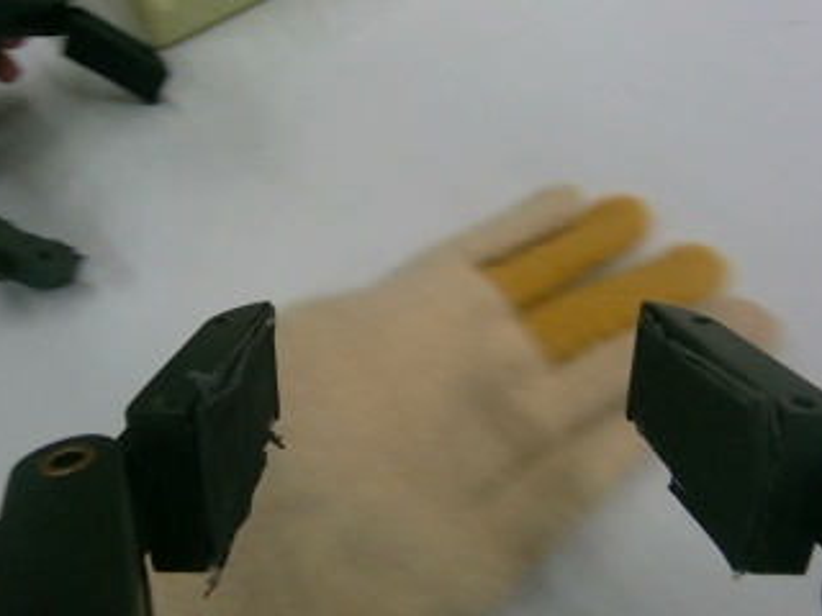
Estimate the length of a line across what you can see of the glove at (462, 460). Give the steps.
Physical size: about 10.1 cm
Endpoints: (309, 304), (549, 548)
Size in the image = sqrt((549 - 309)^2 + (548 - 304)^2) = 342 px
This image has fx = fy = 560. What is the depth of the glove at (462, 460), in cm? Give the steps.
Depth = focal length * physical size / size in the image = 560 * 10.1 / 342 = 16.5 cm
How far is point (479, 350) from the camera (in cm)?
16.7
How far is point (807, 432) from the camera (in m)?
0.07
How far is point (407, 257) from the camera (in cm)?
19.3
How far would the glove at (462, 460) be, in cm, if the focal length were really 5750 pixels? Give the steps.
Depth = focal length * physical size / size in the image = 5750 * 10.1 / 342 = 169.8 cm
